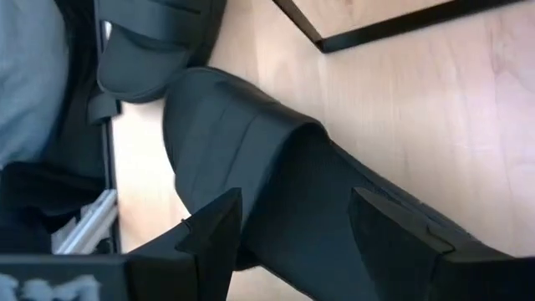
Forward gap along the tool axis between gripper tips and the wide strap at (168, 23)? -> approximately 12.2 cm
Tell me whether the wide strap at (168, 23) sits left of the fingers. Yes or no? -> yes
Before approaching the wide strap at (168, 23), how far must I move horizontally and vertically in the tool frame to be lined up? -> left by 8.5 cm / up by 7.4 cm
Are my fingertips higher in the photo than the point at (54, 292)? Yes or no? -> yes
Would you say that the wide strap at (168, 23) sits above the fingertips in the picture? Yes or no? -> yes
